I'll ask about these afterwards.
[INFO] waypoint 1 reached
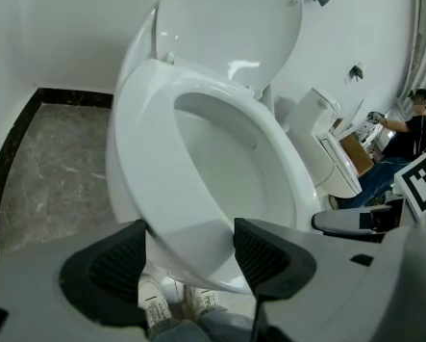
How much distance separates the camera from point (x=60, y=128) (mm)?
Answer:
410 mm
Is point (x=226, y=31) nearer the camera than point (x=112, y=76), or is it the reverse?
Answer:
Point (x=226, y=31)
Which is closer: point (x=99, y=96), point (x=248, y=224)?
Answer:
Point (x=248, y=224)
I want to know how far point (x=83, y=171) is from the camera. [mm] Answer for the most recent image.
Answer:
416 mm
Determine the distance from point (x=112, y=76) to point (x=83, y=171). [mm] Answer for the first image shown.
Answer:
450 mm
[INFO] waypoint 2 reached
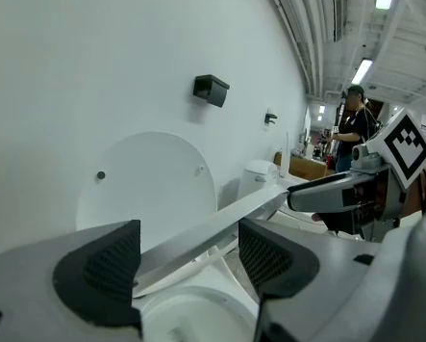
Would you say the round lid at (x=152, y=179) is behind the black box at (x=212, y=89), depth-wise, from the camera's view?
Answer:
No
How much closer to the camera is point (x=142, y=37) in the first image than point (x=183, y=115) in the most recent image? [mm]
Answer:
477 mm
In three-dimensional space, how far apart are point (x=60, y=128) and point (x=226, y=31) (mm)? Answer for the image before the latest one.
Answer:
748 mm
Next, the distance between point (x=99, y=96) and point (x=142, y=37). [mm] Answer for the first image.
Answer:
544 mm
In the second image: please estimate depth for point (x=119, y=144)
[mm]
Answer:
245 mm
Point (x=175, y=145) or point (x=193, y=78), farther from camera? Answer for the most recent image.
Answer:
Point (x=193, y=78)
